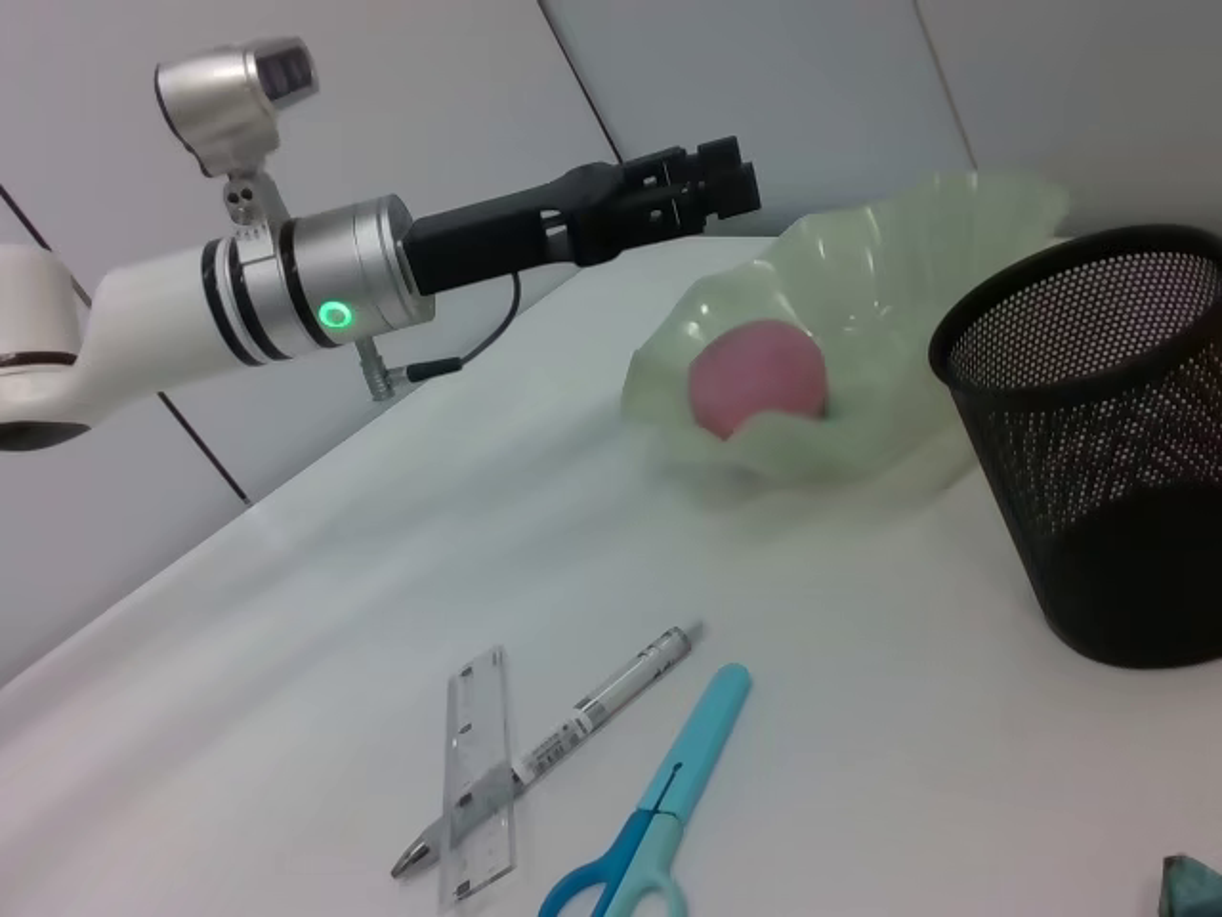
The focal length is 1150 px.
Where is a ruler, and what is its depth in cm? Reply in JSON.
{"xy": [482, 774], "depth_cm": 44.6}
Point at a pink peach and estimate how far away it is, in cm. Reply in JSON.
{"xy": [758, 375], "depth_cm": 51.8}
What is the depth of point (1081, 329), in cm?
36.7
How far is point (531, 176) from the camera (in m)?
0.936
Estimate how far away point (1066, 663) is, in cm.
36.2
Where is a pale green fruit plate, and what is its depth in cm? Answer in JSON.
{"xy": [898, 430], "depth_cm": 48.8}
